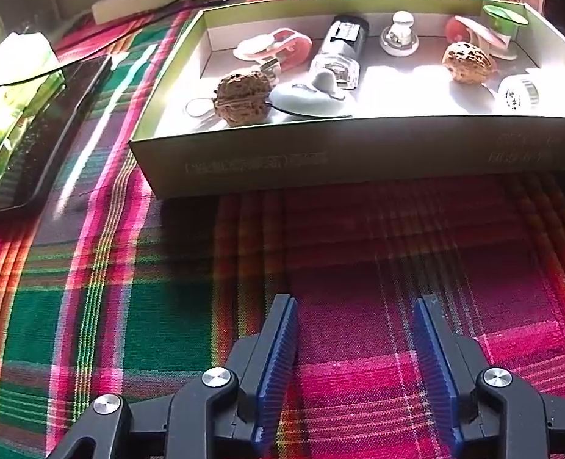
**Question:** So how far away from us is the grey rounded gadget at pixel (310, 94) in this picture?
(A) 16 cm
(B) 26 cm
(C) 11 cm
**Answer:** (A) 16 cm

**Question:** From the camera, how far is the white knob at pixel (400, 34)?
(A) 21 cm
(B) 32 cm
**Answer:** (A) 21 cm

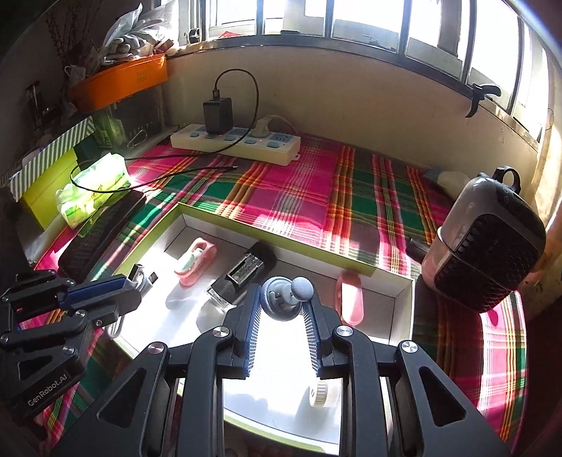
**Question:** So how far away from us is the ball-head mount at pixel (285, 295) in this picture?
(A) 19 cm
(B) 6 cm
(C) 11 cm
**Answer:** (C) 11 cm

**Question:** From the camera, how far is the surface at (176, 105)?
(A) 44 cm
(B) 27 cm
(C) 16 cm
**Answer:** (A) 44 cm

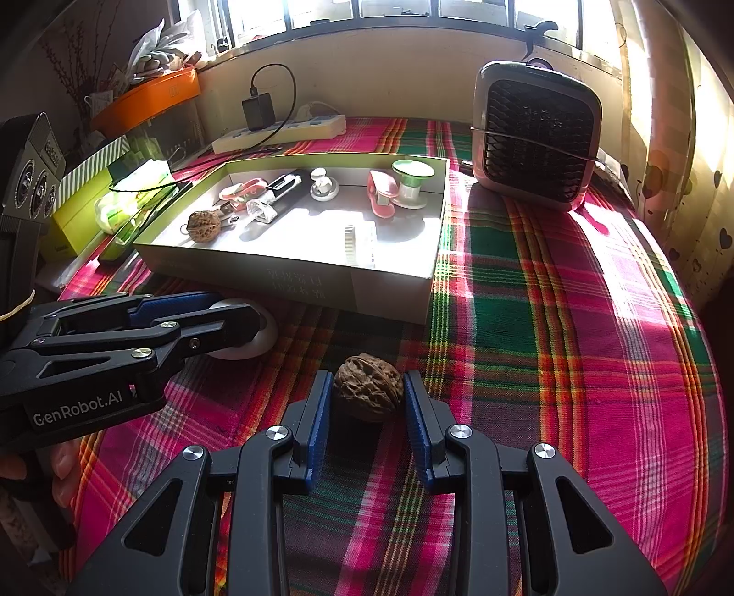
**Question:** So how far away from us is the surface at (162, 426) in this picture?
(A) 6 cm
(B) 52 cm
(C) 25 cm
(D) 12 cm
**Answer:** (D) 12 cm

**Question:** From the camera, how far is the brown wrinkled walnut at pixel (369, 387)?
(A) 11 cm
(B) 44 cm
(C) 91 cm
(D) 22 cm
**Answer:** (A) 11 cm

